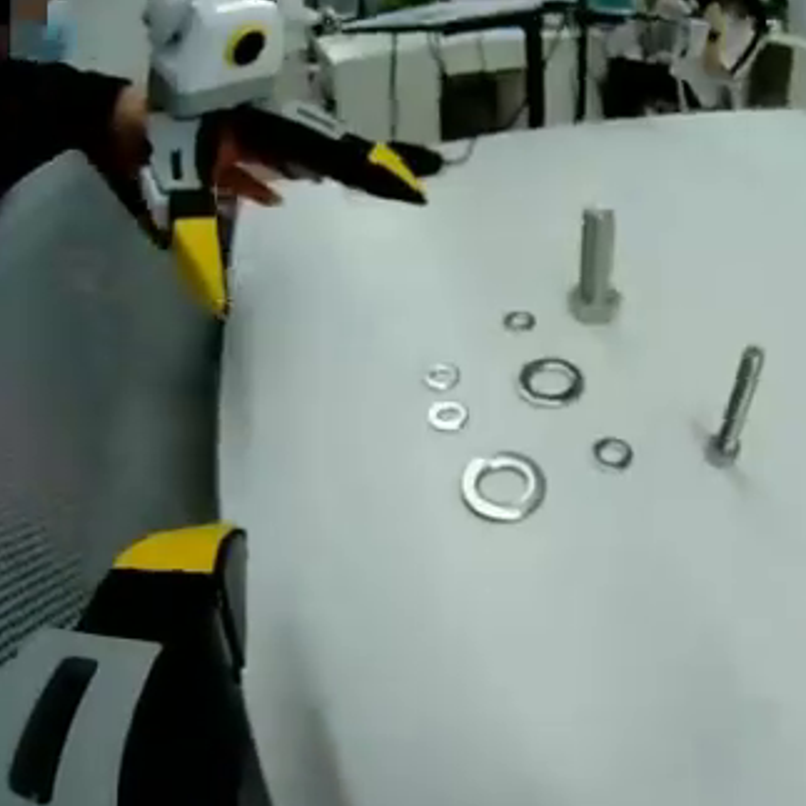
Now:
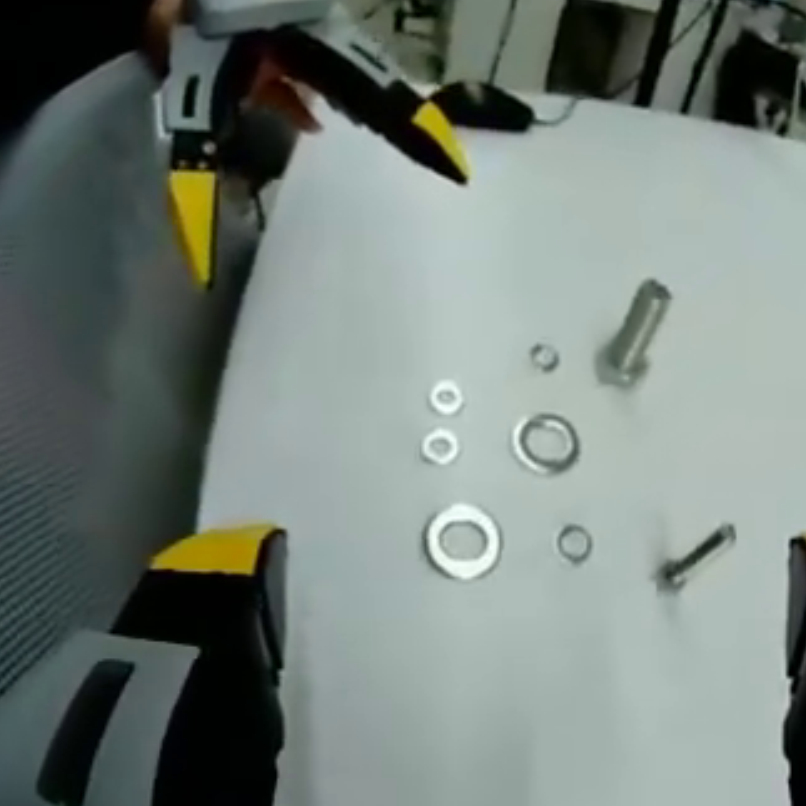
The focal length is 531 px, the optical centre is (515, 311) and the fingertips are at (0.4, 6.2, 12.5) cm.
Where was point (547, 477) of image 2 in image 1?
[562, 407]
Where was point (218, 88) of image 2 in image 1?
[198, 158]
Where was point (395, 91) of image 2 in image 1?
[347, 141]
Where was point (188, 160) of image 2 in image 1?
[186, 213]
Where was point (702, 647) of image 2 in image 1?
[777, 499]
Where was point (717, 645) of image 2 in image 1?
[790, 500]
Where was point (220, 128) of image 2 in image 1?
[209, 186]
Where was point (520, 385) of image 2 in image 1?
[506, 346]
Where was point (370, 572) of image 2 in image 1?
[417, 537]
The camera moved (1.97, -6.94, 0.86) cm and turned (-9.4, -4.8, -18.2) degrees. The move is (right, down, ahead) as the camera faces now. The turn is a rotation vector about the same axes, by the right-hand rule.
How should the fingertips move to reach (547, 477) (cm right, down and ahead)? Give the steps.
In image 1: (562, 407)
Lens distortion: small
Corrected for the turn = (562, 407) rotated by (9.4, 4.8, 18.2) degrees = (587, 337)
Disparity in y = 337 - 477 = -140 px
Pixels from centre = 337 - 311 = 26 px
Depth = (focal length * move down - pixels from centre * move ahead) / disparity = (531 * (-6.94) - 26 * 0.86) / (-140) = (-3685.14 - 22.36) / (-140) = -3707.5 / (-140) = 26.5 cm
Right of the camera ~ 1.7 cm
Down from the camera ~ 8.6 cm
Offset = (right, down, depth) - fingertips = (1.7, 8.6, 26.5) - (0.4, 6.2, 12.5) = (1.3, 2.4, 14.0) cm
Between the fingers? no
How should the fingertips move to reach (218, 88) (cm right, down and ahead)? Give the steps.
In image 1: (198, 158)
Lens distortion: too large to triangulate
Depth by eye ~ 19.5 cm
Right of the camera ~ -13.3 cm
Down from the camera ~ -10.0 cm
Offset = (right, down, depth) - fingertips = (-13.3, -10.0, 19.5) - (0.4, 6.2, 12.5) = (-13.7, -16.2, 7.0) cm
Between the fingers? no
